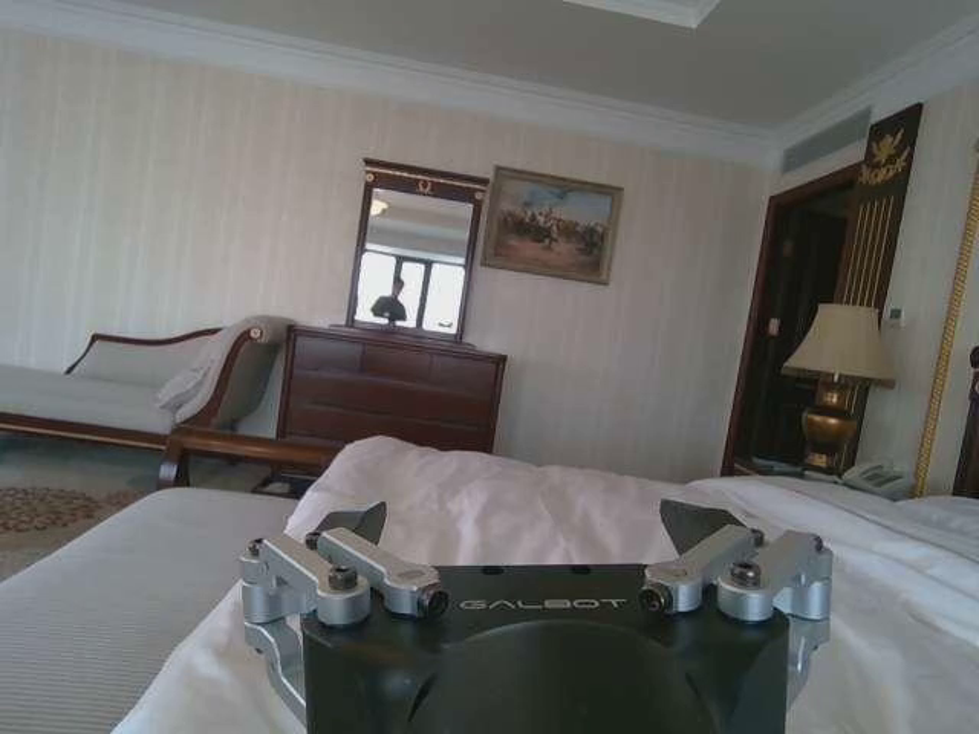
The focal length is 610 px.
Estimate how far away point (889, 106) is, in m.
2.87
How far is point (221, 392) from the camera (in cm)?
288.8
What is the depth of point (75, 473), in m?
2.90
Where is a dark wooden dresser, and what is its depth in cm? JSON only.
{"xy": [355, 383], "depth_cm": 320.0}
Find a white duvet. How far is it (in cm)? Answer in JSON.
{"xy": [895, 669], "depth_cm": 78.9}
